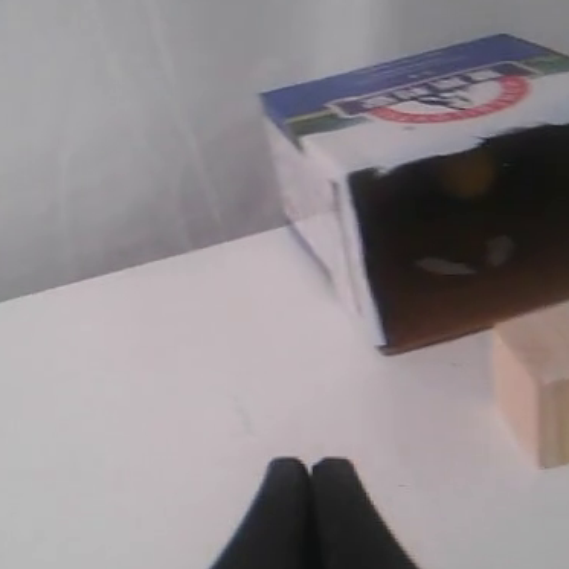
Would you say the yellow tennis ball at [473, 173] is left or right of the gripper? Tell me briefly.
Answer: Hmm, right.
How far to go forward till I'm level with the yellow tennis ball at [473, 173]? No need to be exact. Tell me briefly.
Answer: Roughly 400 mm ahead of the tips.
